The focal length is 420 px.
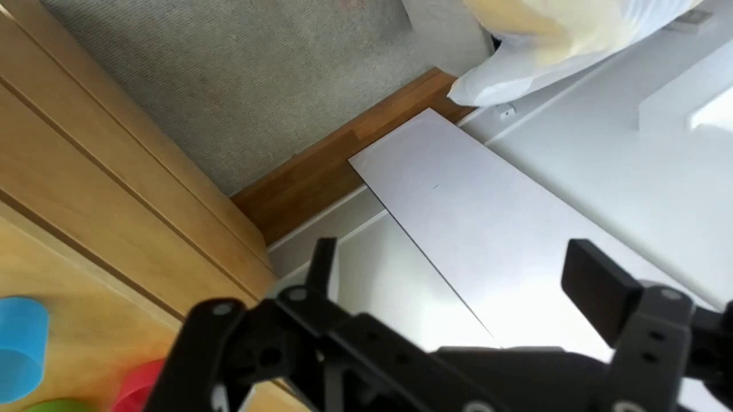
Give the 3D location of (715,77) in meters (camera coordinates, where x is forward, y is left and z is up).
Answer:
(1.051, -0.865, 0.326)

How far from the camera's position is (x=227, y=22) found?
1081 mm

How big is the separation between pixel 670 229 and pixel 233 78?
1.13m

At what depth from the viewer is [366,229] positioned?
51.86 inches

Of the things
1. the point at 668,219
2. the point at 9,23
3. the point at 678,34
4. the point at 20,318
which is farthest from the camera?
the point at 678,34

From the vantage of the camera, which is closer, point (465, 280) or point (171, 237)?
point (171, 237)

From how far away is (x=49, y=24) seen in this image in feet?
2.85

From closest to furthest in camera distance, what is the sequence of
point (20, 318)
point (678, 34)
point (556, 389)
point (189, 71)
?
point (556, 389), point (20, 318), point (189, 71), point (678, 34)

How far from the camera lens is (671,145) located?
1046 mm

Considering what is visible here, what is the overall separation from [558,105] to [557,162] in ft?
0.87

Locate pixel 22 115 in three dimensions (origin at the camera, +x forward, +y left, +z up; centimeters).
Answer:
(55.2, 45.6, 12.1)

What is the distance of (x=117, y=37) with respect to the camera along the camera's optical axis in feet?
3.30

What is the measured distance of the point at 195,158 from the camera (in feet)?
4.02

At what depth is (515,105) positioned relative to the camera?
1404 millimetres

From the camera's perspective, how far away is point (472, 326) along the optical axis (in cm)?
94.4

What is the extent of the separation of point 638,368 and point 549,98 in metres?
1.44

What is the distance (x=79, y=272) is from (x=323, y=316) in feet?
1.54

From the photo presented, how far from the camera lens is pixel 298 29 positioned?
1.16 metres

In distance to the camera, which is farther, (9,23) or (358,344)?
(9,23)

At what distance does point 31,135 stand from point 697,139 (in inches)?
51.71

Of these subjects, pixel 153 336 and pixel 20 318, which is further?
pixel 153 336

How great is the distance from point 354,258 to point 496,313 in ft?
1.63

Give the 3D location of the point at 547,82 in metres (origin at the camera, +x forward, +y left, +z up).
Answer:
(0.830, -0.352, 0.248)
